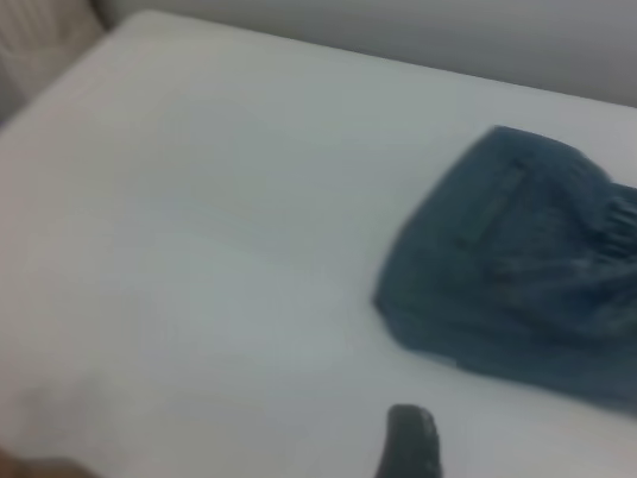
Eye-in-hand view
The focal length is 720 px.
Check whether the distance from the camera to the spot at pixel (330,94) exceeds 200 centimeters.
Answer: no
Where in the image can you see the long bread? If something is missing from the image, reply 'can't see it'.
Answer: can't see it
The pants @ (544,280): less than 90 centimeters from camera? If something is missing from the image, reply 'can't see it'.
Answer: yes
